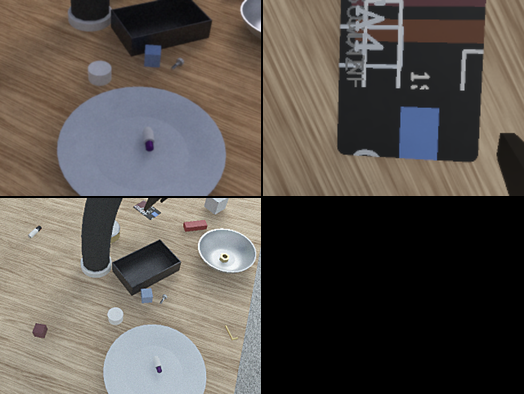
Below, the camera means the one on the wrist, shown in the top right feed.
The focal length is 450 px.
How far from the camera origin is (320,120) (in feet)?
0.58

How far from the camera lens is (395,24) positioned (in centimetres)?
17.2

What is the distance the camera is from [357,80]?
175 mm

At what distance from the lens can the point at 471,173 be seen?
17.4cm

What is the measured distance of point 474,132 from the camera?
17.2 cm

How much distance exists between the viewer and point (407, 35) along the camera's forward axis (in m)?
0.17

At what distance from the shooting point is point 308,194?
180mm
